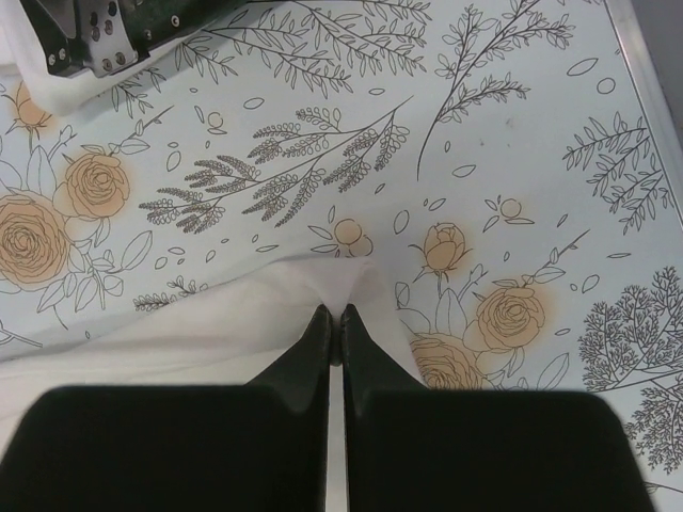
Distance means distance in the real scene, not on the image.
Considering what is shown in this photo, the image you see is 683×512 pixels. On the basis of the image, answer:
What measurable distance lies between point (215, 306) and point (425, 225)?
89 millimetres

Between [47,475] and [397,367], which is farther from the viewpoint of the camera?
[397,367]

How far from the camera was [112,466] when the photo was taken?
3.0cm

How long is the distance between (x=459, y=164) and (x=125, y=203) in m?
0.134

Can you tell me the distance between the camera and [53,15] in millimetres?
138

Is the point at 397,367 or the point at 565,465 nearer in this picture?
the point at 565,465

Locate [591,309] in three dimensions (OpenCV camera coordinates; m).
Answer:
(0.100, 0.020, 0.166)

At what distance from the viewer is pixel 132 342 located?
0.173 metres

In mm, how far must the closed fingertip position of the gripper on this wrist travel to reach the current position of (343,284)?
13

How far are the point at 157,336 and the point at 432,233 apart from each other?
11.9 cm

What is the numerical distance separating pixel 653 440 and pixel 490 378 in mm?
74

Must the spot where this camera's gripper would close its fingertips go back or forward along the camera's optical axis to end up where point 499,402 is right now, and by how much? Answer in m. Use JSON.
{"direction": "back", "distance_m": 0.116}

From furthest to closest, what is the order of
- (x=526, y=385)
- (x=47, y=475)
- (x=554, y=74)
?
(x=526, y=385) → (x=554, y=74) → (x=47, y=475)

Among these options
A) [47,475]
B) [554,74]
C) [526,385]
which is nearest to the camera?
[47,475]

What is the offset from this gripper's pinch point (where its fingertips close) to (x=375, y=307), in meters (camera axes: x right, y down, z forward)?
(0.015, 0.000, 0.019)

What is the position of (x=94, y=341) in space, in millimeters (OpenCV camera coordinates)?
(-106, 35, 179)

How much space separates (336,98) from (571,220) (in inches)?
4.00

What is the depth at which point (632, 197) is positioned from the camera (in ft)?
0.519

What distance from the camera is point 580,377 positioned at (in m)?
0.171

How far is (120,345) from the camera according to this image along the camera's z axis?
0.574 ft

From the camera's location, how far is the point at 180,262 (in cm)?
17.2

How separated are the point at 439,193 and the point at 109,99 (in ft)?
0.441

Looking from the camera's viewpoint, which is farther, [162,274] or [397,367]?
[162,274]

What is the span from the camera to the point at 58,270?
0.176 meters

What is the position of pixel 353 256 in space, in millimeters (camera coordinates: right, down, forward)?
(5, -2, 168)

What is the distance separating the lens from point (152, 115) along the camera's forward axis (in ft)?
0.536

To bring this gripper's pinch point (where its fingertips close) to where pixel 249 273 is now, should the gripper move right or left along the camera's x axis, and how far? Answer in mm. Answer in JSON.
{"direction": "left", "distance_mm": 36}
